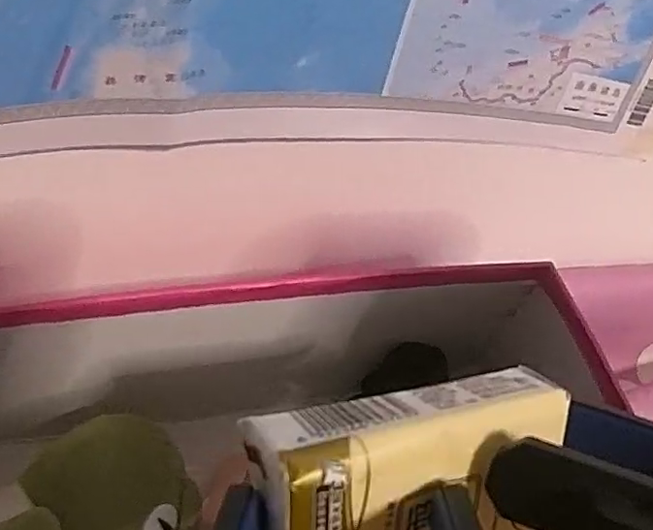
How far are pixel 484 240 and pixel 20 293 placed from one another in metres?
0.223

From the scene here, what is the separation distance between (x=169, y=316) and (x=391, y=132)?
11.2 centimetres

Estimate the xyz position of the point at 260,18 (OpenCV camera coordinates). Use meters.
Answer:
(-0.022, -0.081, 0.182)

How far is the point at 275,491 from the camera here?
102 mm

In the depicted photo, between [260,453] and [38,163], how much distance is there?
0.469 ft

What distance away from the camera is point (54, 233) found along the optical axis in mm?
215

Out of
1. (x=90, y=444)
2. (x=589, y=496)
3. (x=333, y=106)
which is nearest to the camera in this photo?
(x=589, y=496)

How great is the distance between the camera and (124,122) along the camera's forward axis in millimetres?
193

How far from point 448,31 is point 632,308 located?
9.49 inches

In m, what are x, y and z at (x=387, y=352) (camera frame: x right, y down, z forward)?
(0.026, 0.037, 0.252)

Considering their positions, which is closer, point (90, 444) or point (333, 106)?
point (90, 444)

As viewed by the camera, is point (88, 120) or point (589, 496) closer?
point (589, 496)

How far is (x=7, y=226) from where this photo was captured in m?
0.204

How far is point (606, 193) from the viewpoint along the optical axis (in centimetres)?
30.2

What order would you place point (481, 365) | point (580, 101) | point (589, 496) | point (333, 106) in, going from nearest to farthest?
point (589, 496), point (333, 106), point (580, 101), point (481, 365)

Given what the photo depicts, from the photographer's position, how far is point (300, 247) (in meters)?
0.266

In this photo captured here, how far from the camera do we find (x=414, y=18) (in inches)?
7.86

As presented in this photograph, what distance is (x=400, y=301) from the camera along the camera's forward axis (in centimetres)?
23.2

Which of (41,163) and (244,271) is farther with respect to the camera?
(244,271)

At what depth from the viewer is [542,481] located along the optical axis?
10.9cm

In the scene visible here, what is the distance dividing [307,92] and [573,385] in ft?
0.509

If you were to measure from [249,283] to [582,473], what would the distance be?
0.127 metres

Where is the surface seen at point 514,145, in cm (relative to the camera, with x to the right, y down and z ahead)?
(8.4, -5.6, 25.9)
